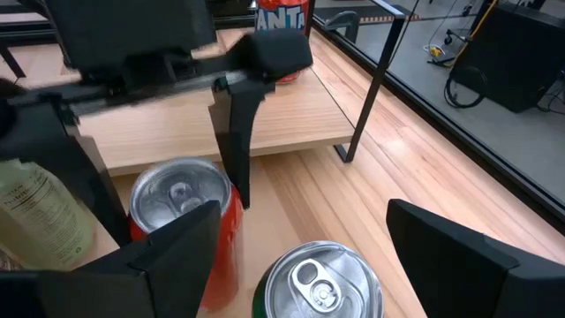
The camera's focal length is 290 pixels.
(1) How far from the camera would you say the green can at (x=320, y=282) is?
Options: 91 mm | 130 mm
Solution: 130 mm
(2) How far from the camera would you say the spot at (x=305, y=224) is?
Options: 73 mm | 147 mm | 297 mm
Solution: 297 mm
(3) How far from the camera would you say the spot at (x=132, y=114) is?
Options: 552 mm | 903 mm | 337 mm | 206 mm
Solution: 337 mm
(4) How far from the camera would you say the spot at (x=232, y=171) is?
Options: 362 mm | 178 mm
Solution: 178 mm
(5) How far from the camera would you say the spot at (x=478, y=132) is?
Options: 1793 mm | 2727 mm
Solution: 1793 mm
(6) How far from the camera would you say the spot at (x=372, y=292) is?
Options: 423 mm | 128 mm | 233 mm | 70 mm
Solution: 128 mm
